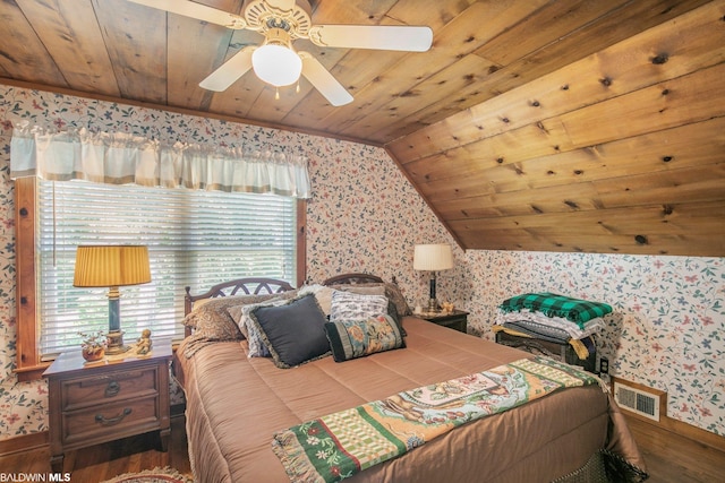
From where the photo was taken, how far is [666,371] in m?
2.47

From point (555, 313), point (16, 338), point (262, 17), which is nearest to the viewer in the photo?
point (262, 17)

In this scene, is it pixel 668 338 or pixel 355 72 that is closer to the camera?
pixel 355 72

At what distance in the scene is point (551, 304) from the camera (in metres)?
2.77

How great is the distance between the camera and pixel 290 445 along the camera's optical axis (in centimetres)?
113

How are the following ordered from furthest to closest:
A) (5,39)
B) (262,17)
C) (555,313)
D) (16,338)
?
1. (555,313)
2. (16,338)
3. (5,39)
4. (262,17)

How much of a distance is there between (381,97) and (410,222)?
5.09 ft

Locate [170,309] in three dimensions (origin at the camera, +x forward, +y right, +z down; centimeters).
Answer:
(260, -145, 51)

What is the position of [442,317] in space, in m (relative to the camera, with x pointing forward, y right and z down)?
(3.24, 0.75, 0.71)

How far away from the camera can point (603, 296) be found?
283cm

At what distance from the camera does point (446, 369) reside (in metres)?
1.82

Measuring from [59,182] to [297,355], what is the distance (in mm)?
1978

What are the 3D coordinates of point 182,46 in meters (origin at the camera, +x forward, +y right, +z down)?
(1.78, -0.93, -1.01)

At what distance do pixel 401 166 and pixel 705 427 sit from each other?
3.03 m

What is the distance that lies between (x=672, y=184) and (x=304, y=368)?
7.87 ft

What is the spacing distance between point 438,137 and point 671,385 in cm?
250

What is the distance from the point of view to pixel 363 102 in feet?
8.04

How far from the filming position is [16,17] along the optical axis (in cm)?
154

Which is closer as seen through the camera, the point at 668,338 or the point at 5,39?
the point at 5,39

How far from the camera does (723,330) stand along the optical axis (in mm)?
2219

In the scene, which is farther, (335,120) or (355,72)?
(335,120)

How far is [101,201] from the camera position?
239 cm

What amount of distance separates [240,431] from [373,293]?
1.71m
